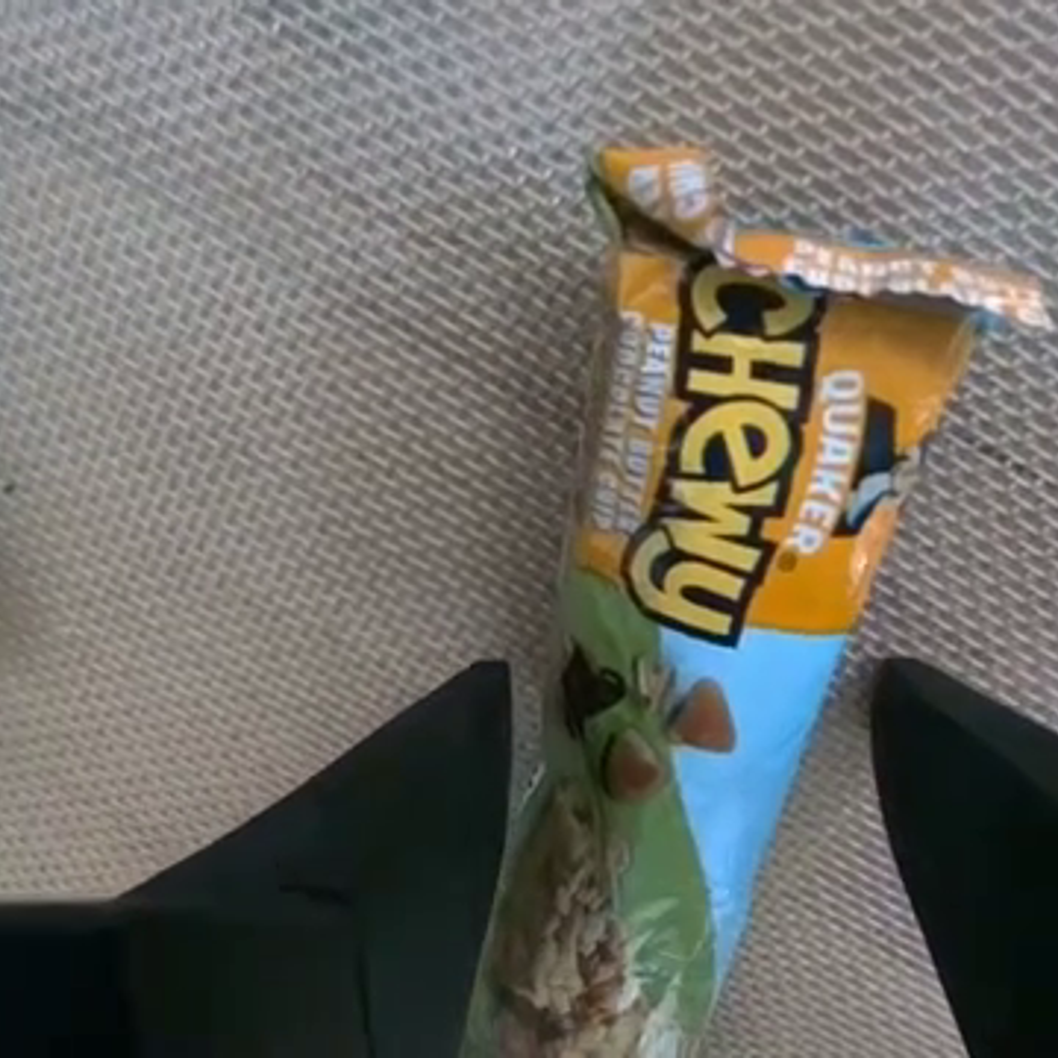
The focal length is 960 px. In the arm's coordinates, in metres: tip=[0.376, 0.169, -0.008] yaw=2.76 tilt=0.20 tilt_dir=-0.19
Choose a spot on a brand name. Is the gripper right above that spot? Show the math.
Brand name: at (695, 562)
Spot straight below the gripper: (694, 695)
Error right in the image ≈ 0.001 m
Error up in the image ≈ 0.023 m
Image right, in the arm's axes = (cos(yaw), sin(yaw)) = (cos(2.76), sin(2.76)) = (-0.928, 0.372)
Image up, in the arm's axes = (-sin(yaw), cos(yaw)) = (-0.372, -0.928)
Move = error right × image right + error up × image up = 0.001 × (-0.928, 0.372) + 0.023 × (-0.372, -0.928) = (-0.009, -0.021) m
New position = tip + move = (0.376, 0.169) + (-0.009, -0.021) = (0.367, 0.148) m
Length of the move = √((-0.009)² + (-0.021)²) = 0.023 m
Lined up (within 0.02 m)? 0.023 ≥ 0.02, so no
